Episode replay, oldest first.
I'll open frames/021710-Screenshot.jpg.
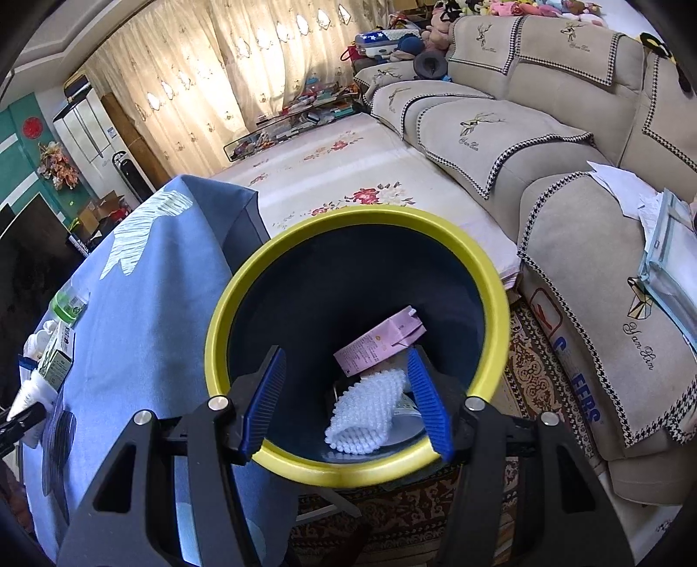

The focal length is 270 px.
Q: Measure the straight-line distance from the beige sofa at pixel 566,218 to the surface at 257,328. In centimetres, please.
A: 63.3
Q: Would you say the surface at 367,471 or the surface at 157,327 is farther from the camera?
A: surface at 157,327
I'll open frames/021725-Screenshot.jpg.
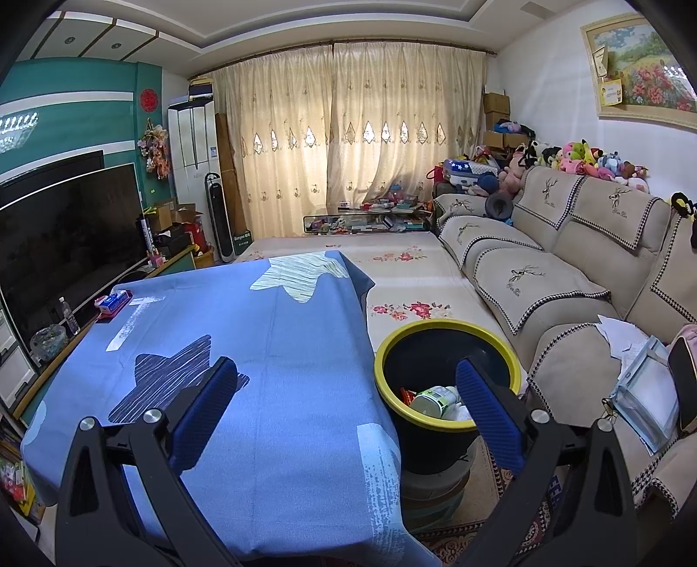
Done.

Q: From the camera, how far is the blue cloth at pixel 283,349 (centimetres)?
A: 36.2
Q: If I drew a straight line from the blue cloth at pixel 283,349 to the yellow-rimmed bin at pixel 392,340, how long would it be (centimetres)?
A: 17.6
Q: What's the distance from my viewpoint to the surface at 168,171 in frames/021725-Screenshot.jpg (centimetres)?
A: 205.0
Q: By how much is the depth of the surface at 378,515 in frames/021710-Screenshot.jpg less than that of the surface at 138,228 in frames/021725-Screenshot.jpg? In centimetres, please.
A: 114.6
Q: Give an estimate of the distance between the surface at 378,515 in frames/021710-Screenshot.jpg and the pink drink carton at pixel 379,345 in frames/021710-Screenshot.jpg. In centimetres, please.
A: 61.6
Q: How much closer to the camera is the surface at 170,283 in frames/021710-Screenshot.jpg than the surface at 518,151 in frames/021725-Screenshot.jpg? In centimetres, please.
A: 156.3
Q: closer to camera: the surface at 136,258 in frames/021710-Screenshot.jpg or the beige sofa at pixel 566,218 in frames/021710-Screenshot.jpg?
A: surface at 136,258 in frames/021710-Screenshot.jpg
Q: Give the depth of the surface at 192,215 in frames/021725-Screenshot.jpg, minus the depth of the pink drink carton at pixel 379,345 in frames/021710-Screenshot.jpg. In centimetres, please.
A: 188.4
